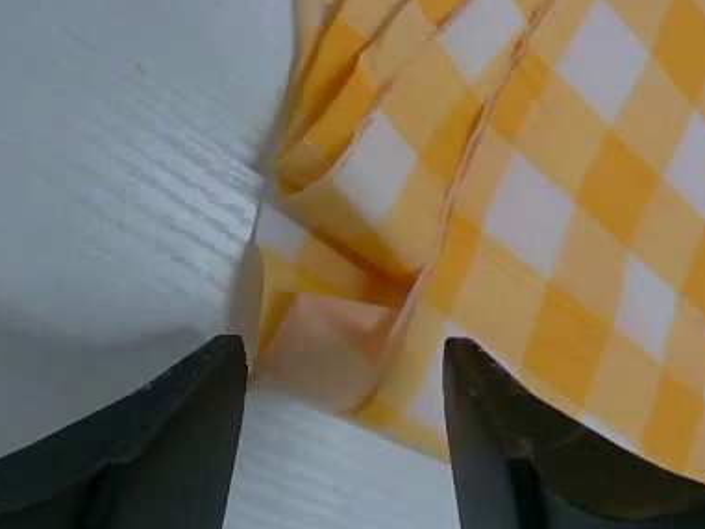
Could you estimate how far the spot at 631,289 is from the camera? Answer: Around 8.1 inches
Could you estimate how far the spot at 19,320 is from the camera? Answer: Around 5.6 inches
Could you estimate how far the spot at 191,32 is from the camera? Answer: Around 6.1 inches
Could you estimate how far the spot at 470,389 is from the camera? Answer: Around 4.5 inches
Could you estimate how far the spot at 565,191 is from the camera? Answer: Around 7.6 inches
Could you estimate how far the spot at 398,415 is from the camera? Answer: Around 6.4 inches
